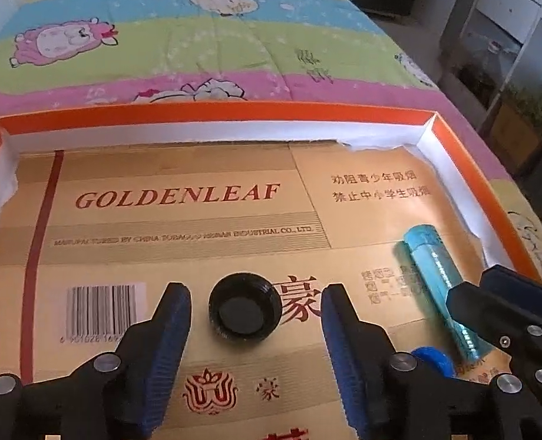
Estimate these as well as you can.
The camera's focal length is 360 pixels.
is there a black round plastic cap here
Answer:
yes
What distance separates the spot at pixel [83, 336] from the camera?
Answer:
around 13.4 centimetres
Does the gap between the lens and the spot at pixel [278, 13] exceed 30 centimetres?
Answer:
yes
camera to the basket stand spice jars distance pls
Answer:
I can't see the basket stand spice jars here.
